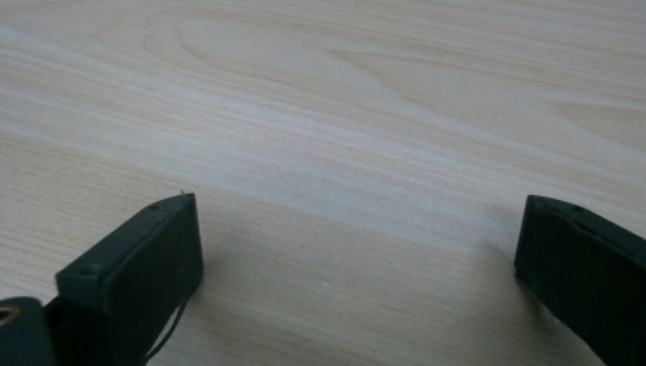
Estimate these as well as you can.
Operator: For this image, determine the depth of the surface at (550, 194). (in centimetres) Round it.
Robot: About 11 cm from the camera.
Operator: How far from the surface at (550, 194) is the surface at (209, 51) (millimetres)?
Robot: About 136 mm, straight-line.
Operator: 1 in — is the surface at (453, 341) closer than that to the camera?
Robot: No.
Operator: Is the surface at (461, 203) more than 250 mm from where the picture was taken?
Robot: No.
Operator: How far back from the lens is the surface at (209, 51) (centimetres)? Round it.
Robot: Close to 14 cm.
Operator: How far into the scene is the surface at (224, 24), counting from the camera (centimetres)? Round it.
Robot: Maybe 15 cm.
